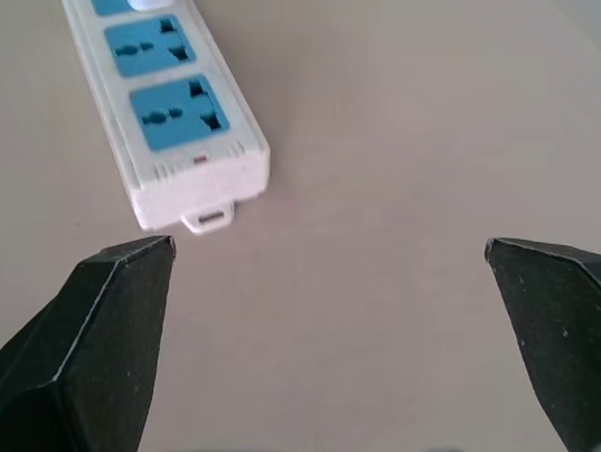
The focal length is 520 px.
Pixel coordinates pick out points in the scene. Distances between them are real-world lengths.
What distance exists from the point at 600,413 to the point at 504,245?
0.035m

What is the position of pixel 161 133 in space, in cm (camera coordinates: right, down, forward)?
(-5.6, -3.7, 20.4)

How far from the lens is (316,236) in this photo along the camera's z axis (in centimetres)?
23.4

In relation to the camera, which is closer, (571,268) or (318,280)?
(571,268)

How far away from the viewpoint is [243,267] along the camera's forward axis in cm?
22.3

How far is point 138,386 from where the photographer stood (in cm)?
8.1

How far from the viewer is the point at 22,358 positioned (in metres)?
0.061

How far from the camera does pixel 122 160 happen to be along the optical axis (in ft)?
0.644

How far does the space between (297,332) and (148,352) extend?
0.126m

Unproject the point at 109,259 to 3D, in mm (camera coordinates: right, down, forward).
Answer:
(-29, 5, 79)

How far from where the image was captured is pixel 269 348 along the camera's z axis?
0.668 feet

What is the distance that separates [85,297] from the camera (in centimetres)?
7.0

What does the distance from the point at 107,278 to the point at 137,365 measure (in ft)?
0.054

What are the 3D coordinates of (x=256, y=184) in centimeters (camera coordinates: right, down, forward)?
(-1.9, -1.8, 22.1)

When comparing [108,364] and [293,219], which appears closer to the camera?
[108,364]

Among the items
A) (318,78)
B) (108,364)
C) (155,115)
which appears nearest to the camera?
(108,364)

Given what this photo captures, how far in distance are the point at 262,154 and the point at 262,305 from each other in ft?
0.204

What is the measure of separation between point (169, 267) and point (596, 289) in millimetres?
75

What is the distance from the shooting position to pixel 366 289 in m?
0.222

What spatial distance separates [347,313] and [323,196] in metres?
0.059

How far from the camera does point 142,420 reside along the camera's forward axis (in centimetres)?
8.3

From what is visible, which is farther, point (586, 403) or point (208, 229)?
point (208, 229)

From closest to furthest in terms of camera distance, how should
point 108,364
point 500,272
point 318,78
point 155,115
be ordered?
1. point 108,364
2. point 500,272
3. point 155,115
4. point 318,78
